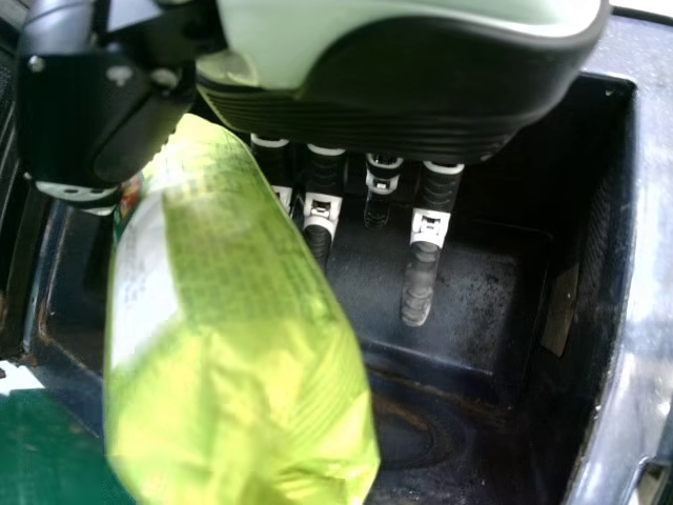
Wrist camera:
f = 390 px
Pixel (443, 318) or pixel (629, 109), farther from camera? Pixel (443, 318)
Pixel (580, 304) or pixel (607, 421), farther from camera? Pixel (580, 304)
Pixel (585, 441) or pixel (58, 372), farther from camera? Pixel (58, 372)
